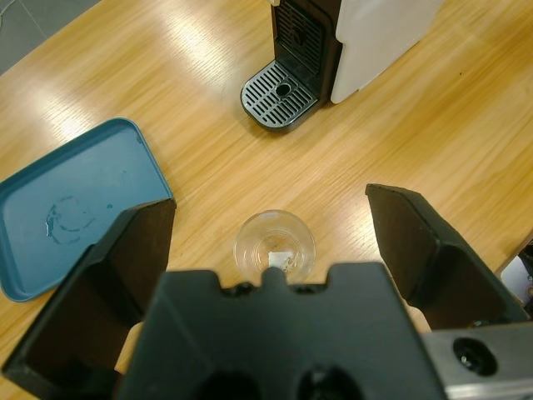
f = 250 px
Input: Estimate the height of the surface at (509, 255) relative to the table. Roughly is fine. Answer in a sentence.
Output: The surface at (509, 255) is 0 centimeters above the table.
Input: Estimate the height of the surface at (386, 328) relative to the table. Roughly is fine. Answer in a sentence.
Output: Relative to the table, the height of the surface at (386, 328) is 25 centimeters.
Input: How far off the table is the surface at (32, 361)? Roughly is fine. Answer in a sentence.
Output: Relative to the table, the height of the surface at (32, 361) is 24 centimeters.
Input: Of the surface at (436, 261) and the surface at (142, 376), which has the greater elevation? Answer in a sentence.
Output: The one that's higher is the surface at (142, 376).
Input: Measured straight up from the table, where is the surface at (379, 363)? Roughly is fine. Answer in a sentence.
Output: The surface at (379, 363) is 25 centimeters above the table.
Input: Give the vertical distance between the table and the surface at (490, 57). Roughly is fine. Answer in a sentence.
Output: Measured up from the table, the surface at (490, 57) is at 0 centimeters.
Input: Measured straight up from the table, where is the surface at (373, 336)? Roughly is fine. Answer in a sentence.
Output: The surface at (373, 336) is 25 centimeters above the table.
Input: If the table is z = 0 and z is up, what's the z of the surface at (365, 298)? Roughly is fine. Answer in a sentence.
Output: The surface at (365, 298) is 24 centimeters above the table.
